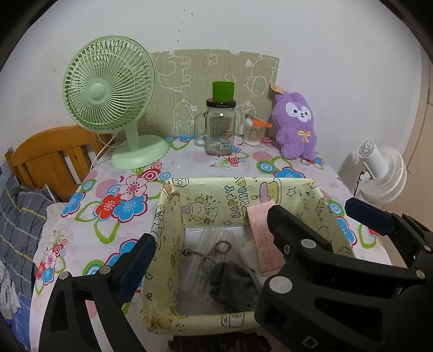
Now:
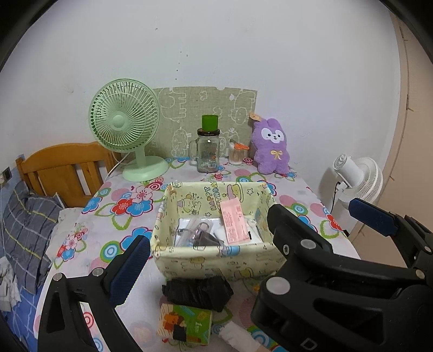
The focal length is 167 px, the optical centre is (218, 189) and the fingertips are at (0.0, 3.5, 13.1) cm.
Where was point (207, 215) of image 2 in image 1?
[226, 223]
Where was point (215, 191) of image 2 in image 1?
[241, 192]
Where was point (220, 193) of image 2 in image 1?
[249, 195]
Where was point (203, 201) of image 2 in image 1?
[222, 206]
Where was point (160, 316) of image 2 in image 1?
out of view
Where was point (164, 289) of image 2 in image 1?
[172, 345]
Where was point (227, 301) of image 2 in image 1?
out of view
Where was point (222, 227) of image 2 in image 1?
[250, 245]
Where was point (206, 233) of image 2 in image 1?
[231, 264]
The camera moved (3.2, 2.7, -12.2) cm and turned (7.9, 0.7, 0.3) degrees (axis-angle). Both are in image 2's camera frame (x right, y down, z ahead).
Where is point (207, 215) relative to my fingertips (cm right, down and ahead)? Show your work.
Same point in image 1: (226, 223)
Lens distortion: small
With the camera's turn undone = (226, 223) rotated by (-7.9, -0.7, -0.3) degrees = (224, 248)
Parallax in y = 248 - 215 = 33 px
Pixels from centre = 248 - 189 = 59 px
Depth = (focal length · move down - pixels from centre · move ahead) / parallax = (167 · 2.7 - 59 · (-12.2)) / 33 = (450.9 - (-719.8)) / 33 = 1170.7 / 33 = 35.5 cm
Right of the camera = (x - centre x) · depth / focal length = (207 - 218) · 35.5 / 167 = -2.3 cm
Down from the camera = (y - centre y) · depth / focal length = (215 - 189) · 35.5 / 167 = 5.5 cm
Offset = (right, down, depth) - fingertips = (-2.3, 5.5, 35.5) - (0.0, 3.5, 13.1) = (-2.3, 2.0, 22.4) cm
Between the fingers? no
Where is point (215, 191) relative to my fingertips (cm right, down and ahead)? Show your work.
Same point in image 1: (241, 192)
Lens distortion: small
With the camera's turn undone = (241, 192) rotated by (-7.9, -0.7, -0.3) degrees = (239, 215)
Parallax in x = 239 - 215 = 24 px
Pixels from centre = 239 - 218 = 21 px
Depth = (focal length · move right - pixels from centre · move ahead) / parallax = (167 · 3.2 - 21 · (-12.2)) / 24 = (534.4 - (-256.2)) / 24 = 790.6 / 24 = 32.9 cm
Right of the camera = (x - centre x) · depth / focal length = (215 - 218) · 32.9 / 167 = -0.6 cm
Down from the camera = (y - centre y) · depth / focal length = (191 - 189) · 32.9 / 167 = 0.4 cm
Offset = (right, down, depth) - fingertips = (-0.6, 0.4, 32.9) - (0.0, 3.5, 13.1) = (-0.6, -3.1, 19.8) cm
Between the fingers? no
